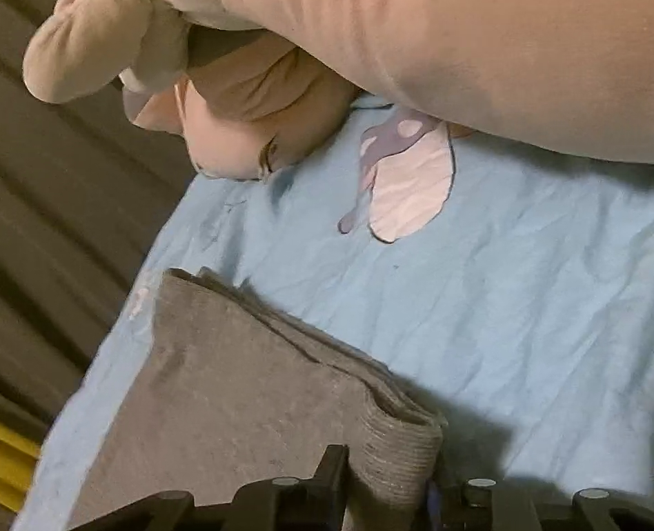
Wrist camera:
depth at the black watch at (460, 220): No black watch in view.
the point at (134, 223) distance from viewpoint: 129.7 centimetres.
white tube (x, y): White tube not visible.
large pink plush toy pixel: (579, 9)
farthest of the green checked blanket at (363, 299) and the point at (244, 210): Not in view.
